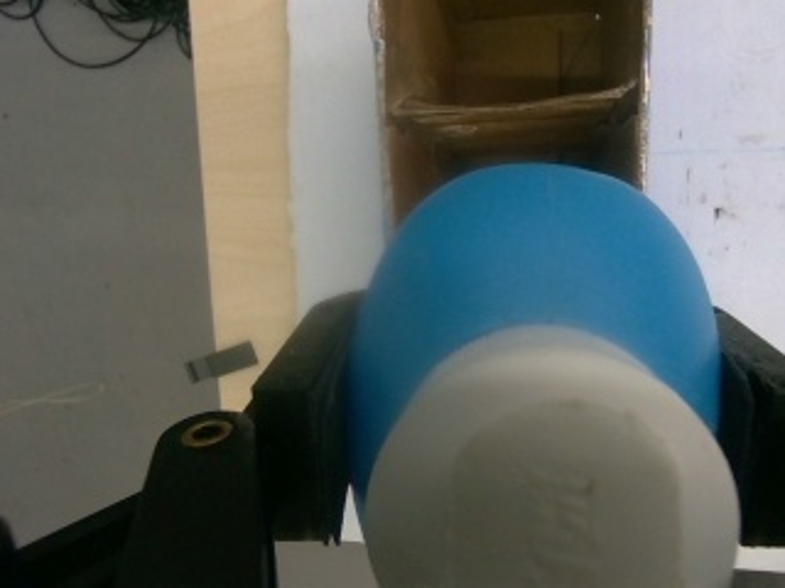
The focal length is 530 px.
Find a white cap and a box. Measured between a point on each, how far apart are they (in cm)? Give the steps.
White cap: pixel (553, 483), depth ≈ 5.6 cm
Box: pixel (511, 74), depth ≈ 35.1 cm
Difference in the image plane ≈ 16.8 cm
Depth difference = 35.1 - 5.6 = 29.5 cm
Straight-line distance = √(difference in the image plane² + depth difference²) = √(16.8² + 29.5²) = 33.9 cm
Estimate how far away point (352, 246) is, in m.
0.391
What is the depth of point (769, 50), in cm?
33.3
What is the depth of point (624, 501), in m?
0.055
